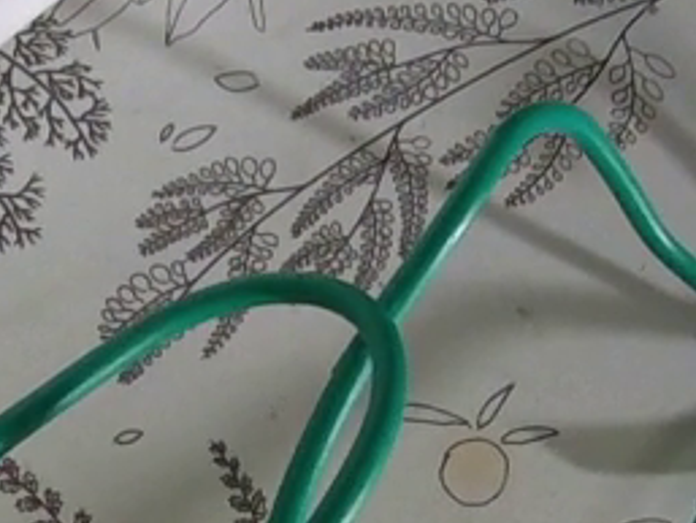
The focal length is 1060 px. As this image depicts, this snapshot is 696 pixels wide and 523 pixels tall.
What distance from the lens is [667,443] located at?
0.432 ft

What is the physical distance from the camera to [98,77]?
0.443ft

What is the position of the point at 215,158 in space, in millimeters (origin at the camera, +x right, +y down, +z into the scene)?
(-17, -13, 134)

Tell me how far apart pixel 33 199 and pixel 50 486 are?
0.035m

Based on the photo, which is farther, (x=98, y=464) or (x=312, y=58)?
(x=312, y=58)

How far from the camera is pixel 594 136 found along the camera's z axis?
0.136 meters

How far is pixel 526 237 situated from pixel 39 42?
2.68 inches

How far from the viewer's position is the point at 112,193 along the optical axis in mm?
130

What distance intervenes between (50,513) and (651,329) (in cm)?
7.7

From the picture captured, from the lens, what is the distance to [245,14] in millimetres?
143

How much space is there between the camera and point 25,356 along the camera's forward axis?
120mm

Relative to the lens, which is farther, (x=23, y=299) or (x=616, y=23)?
(x=616, y=23)

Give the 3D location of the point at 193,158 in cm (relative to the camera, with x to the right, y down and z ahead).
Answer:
(-2.0, -1.3, 13.3)

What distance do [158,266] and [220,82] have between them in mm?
27

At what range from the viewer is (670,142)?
0.484 ft

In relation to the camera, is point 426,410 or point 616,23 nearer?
point 426,410

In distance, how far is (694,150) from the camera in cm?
14.8

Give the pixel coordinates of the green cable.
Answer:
(556, 120)
